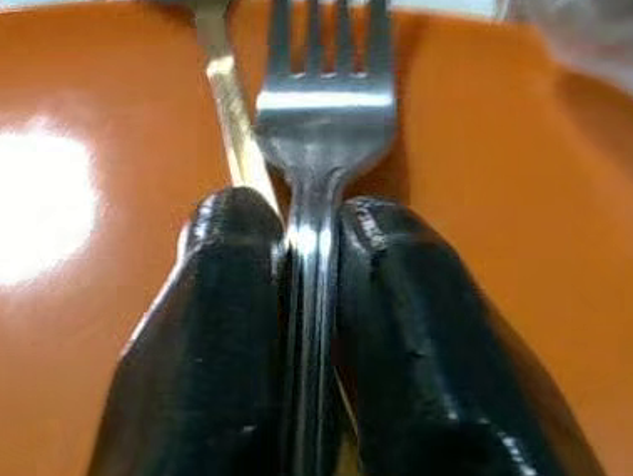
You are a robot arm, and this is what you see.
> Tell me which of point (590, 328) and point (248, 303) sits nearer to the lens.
point (248, 303)
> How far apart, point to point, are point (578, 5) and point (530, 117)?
0.8 in
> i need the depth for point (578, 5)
4.5 in
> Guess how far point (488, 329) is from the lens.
3.0 in
